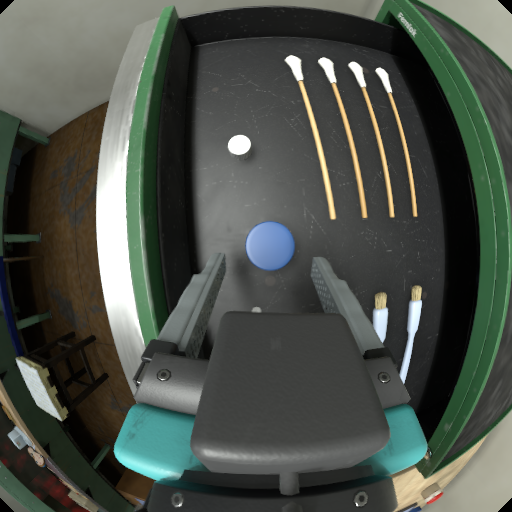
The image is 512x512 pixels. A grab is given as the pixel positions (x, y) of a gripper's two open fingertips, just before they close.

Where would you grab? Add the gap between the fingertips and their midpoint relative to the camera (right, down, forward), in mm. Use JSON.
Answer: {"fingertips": [[259, 278], [278, 212]], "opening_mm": 65, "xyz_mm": [12, -10, 200]}

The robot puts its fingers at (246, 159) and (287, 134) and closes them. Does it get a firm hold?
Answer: No

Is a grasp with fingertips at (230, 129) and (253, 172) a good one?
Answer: Yes

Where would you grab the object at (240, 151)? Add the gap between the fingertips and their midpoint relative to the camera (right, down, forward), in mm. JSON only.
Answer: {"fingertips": [[219, 155], [261, 145]], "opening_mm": 44, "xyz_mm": [-16, -107, 195]}

